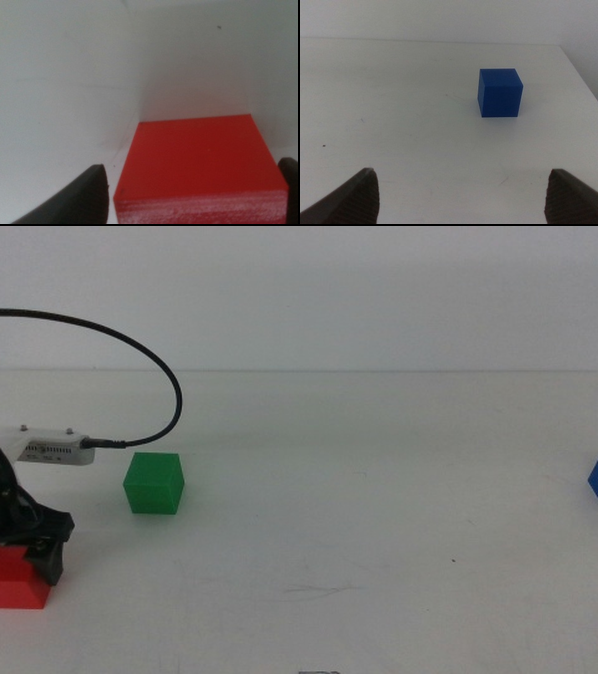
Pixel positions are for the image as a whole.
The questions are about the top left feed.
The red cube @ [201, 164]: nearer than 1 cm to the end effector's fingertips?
no
